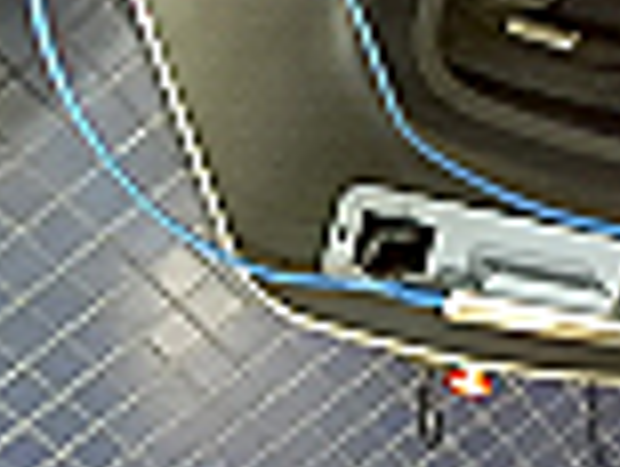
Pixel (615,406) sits 36.4 in from the camera.
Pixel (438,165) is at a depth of 14.5 in.
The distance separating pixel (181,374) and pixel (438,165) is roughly 20.0 in.
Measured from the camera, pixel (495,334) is 15.3 in away.
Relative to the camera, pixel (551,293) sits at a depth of 14.4 in.
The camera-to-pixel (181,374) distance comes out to 31.2 in.
